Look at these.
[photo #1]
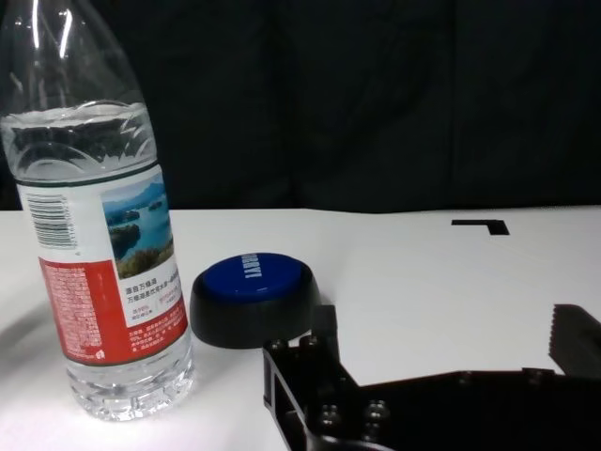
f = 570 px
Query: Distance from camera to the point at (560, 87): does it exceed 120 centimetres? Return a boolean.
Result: false
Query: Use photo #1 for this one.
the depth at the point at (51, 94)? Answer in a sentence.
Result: Along the camera's viewing axis, the point at (51, 94) is 23.2 centimetres out.
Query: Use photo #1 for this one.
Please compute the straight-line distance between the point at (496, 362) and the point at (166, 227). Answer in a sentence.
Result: The straight-line distance between the point at (496, 362) and the point at (166, 227) is 18.9 centimetres.
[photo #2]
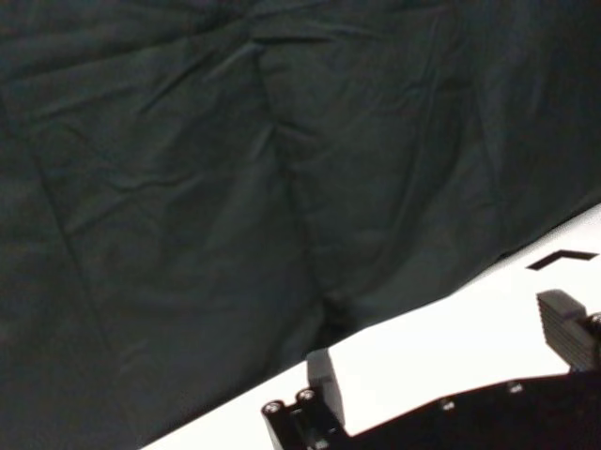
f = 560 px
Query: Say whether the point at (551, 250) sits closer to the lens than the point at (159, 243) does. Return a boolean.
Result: false
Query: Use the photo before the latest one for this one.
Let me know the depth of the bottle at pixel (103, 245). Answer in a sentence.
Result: In camera coordinates, the bottle at pixel (103, 245) has a depth of 25.1 centimetres.
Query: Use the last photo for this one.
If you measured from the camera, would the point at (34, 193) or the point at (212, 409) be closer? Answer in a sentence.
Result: Out of the point at (34, 193) and the point at (212, 409), closest to the camera is the point at (34, 193).
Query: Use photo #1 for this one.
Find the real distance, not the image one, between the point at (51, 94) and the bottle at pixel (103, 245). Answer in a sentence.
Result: The point at (51, 94) and the bottle at pixel (103, 245) are 6.5 centimetres apart.
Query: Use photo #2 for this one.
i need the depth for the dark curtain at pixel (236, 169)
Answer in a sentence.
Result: The dark curtain at pixel (236, 169) lies at roughly 41.4 centimetres from the camera.
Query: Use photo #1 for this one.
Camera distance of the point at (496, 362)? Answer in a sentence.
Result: The range from the camera to the point at (496, 362) is 31.1 centimetres.
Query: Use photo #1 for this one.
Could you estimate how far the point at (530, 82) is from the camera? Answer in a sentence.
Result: The distance between the lens and the point at (530, 82) is 50.0 centimetres.
